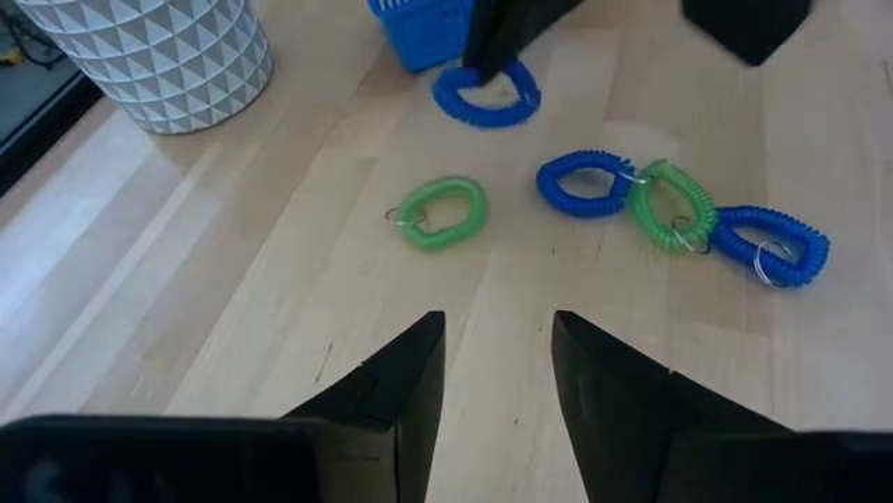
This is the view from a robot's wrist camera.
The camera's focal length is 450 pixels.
<question>For alignment with the single green keychain at (440, 213), what lateral step should the arm take? Use mm. Positive means left.</question>
<answer>17</answer>
<question>Looking down the gripper's axis, how far ahead of the tips is the single green keychain at (440, 213)? Use mm.</question>
<answer>174</answer>
